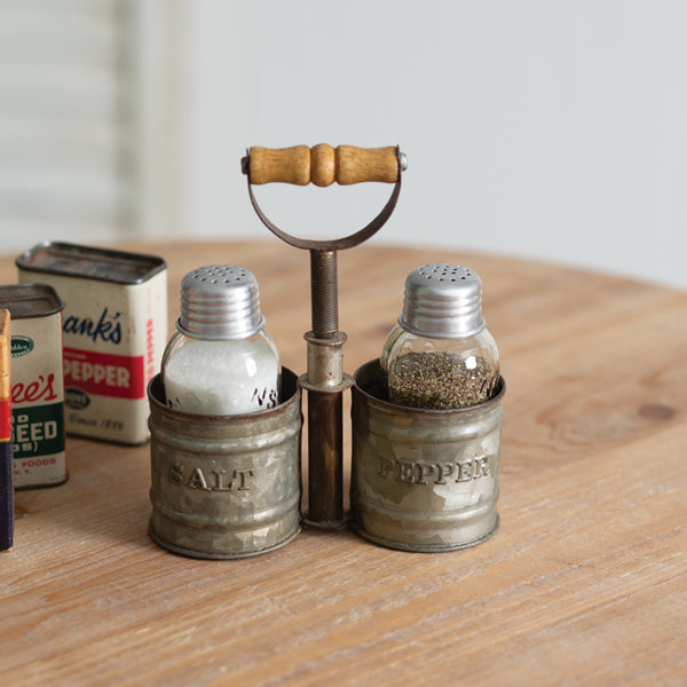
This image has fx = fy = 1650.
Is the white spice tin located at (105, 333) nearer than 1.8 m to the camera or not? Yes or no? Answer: Yes
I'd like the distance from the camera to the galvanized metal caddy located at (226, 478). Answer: 0.738 m
